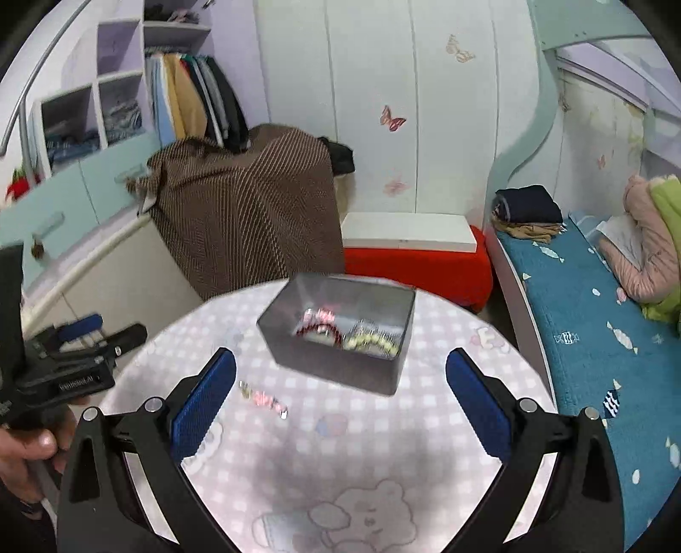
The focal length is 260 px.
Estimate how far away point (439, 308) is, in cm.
32.9
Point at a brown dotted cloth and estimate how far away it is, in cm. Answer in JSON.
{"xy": [251, 218], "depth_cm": 64.5}
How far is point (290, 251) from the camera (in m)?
0.75
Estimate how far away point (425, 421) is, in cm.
21.2
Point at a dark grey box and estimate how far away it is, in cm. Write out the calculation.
Position in the image: (353, 300)
Endpoints: (321, 378), (348, 277)
Span in the image = sqrt((348 - 321)**2 + (378 - 277)**2) = 105 px
True span ~ 11.4 cm
Depth = focal length * true span / span in the image = 260 * 11.4 / 105 = 28.2 cm
